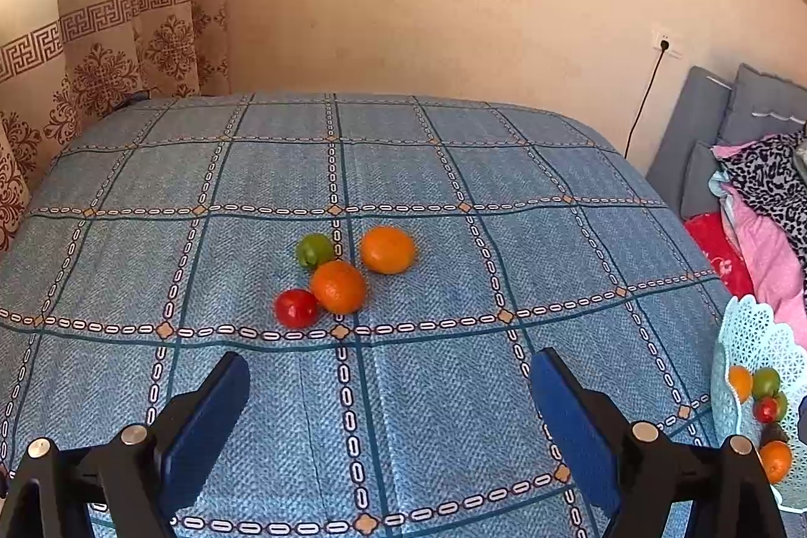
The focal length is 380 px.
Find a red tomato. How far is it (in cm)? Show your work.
Pixel: (294, 308)
Opposite edges: (296, 289), (296, 328)
Apparent size = 328 - 289 = 39 px
Real size ~ 2.6 cm
Depth = focal length * real size / apparent size = 380 * 2.6 / 39 = 25.3 cm
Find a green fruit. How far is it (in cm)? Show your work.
Pixel: (315, 249)
Opposite edges: (297, 259), (331, 241)
Apparent size = sqrt((331 - 297)**2 + (259 - 241)**2) = 38 px
Real size ~ 2.9 cm
Depth = focal length * real size / apparent size = 380 * 2.9 / 38 = 29.0 cm
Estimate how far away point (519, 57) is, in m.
1.080
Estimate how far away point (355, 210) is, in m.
0.348
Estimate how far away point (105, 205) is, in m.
0.303
